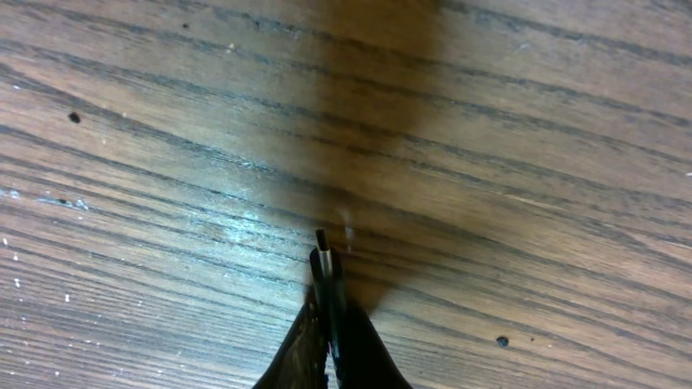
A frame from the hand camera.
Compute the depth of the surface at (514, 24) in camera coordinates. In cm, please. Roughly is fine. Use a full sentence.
The depth of the surface at (514, 24) is 6 centimeters.
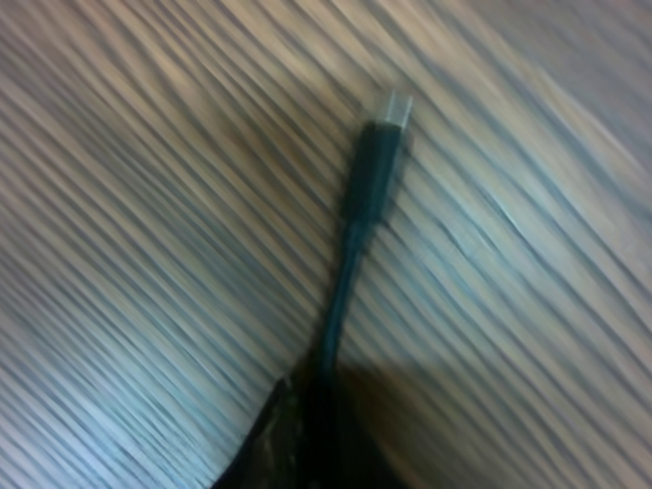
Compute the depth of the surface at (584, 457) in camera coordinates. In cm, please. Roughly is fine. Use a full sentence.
The depth of the surface at (584, 457) is 10 centimeters.
